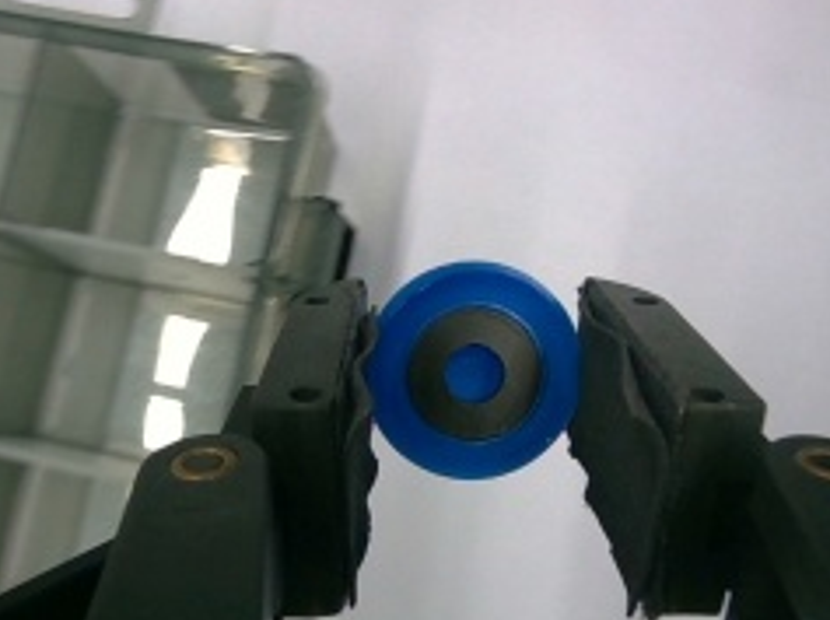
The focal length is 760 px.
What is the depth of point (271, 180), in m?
0.207
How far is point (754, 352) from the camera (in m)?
0.189
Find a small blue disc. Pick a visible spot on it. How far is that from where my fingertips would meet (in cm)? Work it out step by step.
Where the fingertips would meet: at (457, 342), depth: about 10.8 cm
Small blue disc: at (471, 369), depth: about 9.3 cm
Ahead = object depth - fingertip depth = 9.3 - 10.8 = -1.5 cm
Right of the fingertips: about 0.1 cm
Down from the fingertips: about 0.4 cm
Straight-line distance = sqrt(ahead^2 + right^2 + down^2) = sqrt((-1.5)^2 + 0.1^2 + 0.4^2) = 1.6 cm
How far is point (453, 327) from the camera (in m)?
0.092
